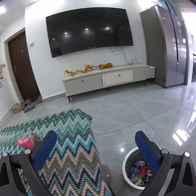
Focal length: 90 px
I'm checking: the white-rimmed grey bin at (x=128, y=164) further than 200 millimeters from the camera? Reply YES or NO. YES
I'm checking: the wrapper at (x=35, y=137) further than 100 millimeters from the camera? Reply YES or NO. YES
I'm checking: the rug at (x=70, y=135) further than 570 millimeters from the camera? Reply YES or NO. NO
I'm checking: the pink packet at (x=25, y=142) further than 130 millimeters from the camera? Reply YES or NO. YES
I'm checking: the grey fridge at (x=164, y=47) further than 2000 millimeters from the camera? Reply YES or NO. NO
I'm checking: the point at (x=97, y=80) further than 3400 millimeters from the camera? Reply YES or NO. NO
